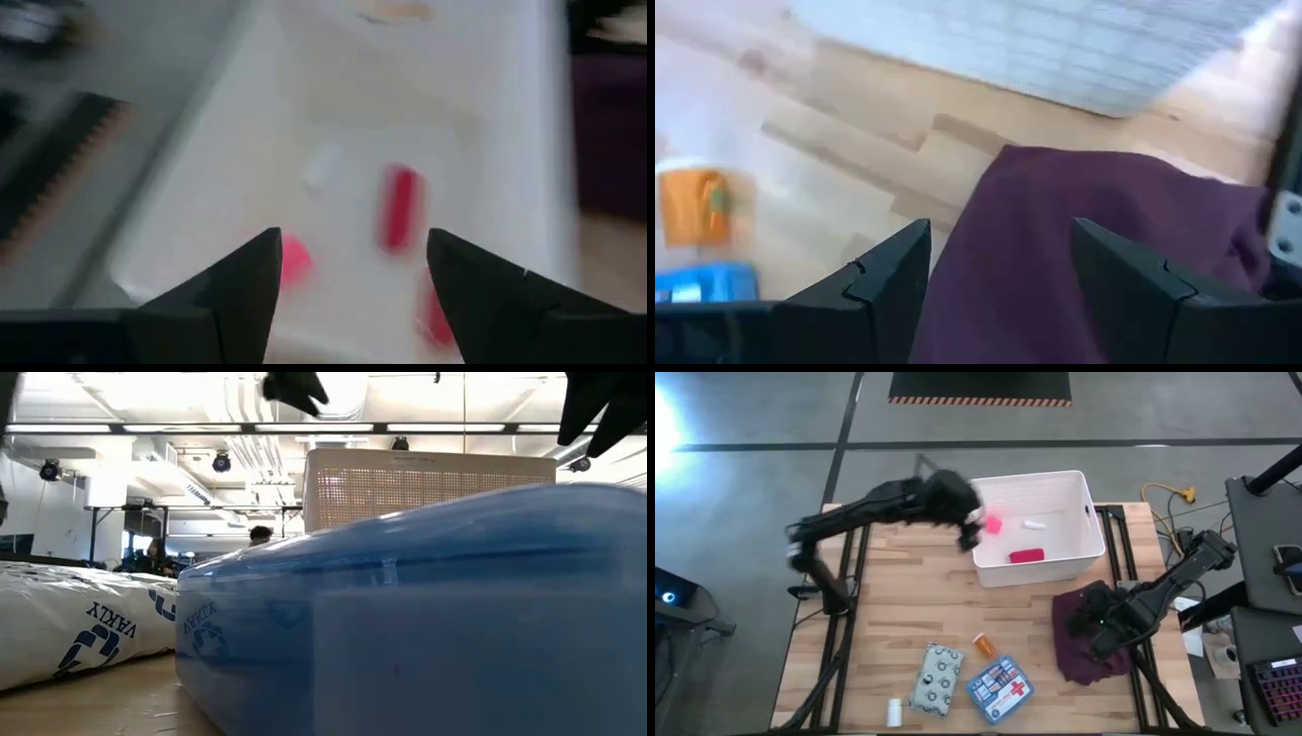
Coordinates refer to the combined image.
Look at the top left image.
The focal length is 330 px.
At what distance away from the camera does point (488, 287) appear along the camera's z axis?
0.236 feet

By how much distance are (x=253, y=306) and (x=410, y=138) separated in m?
0.489

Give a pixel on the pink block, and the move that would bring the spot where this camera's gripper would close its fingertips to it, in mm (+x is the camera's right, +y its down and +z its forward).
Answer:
[295,258], offset (-55, 85, 354)

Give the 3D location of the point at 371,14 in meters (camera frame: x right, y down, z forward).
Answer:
(0.056, -0.212, 0.403)

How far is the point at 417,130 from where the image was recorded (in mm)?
532

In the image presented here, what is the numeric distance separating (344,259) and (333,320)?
0.079m

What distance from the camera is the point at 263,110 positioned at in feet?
1.401

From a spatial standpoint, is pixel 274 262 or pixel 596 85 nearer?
pixel 274 262

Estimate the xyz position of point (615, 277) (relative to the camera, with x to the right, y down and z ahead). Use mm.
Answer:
(344, 108, 386)

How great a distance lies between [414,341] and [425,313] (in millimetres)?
35

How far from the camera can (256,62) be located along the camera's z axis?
0.392m

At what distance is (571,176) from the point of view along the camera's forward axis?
0.405 meters

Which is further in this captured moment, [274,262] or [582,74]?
[582,74]

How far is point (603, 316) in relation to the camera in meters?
0.047

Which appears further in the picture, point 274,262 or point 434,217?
point 434,217

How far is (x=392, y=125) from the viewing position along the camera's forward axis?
546mm

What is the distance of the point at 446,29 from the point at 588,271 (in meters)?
0.341

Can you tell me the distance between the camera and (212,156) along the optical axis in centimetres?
34.4

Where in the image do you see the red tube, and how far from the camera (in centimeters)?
(400, 206), 46.5 centimeters
